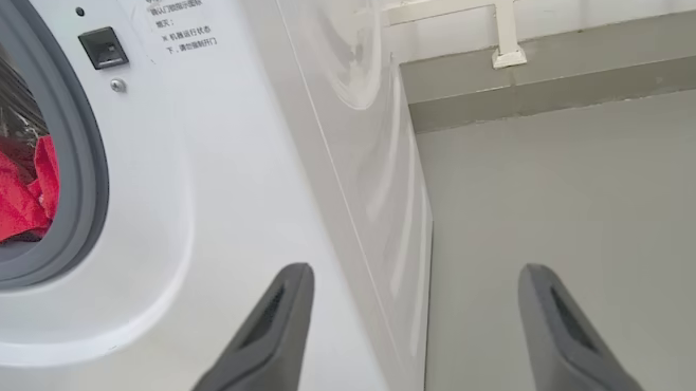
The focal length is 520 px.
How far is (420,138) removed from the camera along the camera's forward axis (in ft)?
3.637

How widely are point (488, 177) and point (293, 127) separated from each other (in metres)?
0.666

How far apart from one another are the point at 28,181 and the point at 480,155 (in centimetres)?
73.2

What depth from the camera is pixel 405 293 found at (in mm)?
539

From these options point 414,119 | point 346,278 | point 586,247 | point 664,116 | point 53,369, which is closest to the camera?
point 346,278

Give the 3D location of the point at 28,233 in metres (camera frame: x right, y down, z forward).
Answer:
(-0.276, 0.034, 0.471)

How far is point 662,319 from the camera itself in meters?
0.558

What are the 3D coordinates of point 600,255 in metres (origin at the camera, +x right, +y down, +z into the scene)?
(0.343, 0.081, 0.675)

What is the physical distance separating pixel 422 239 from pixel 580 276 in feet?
0.704

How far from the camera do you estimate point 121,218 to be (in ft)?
1.256

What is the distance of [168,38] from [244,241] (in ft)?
0.436

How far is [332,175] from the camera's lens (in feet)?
1.188

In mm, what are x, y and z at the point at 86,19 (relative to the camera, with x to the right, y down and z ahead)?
(-141, -95, 303)

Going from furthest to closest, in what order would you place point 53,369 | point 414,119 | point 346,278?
point 414,119
point 53,369
point 346,278

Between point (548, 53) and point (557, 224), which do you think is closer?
point (557, 224)

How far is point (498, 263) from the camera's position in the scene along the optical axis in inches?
28.33

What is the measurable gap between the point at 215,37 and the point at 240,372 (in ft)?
0.765

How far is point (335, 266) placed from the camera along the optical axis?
1.158ft

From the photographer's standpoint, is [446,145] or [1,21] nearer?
[1,21]

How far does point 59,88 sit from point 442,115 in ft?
2.852

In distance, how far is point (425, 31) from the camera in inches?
48.12

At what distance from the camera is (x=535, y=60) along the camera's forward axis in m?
1.123

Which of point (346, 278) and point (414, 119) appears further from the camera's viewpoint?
point (414, 119)
